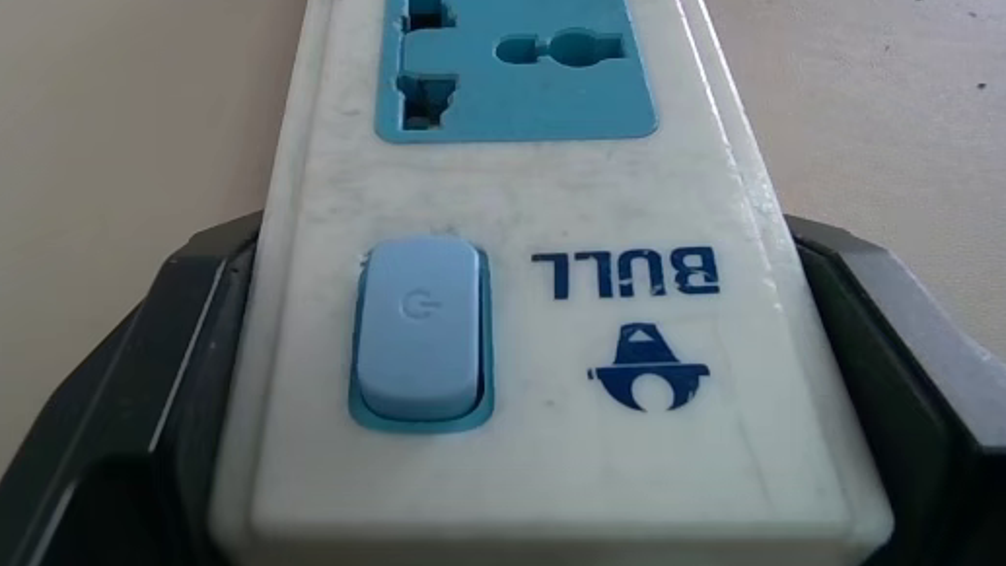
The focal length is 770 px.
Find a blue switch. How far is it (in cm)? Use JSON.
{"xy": [423, 335], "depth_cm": 6.8}
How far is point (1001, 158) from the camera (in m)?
0.131
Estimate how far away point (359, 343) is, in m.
0.068
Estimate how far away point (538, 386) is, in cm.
6.8
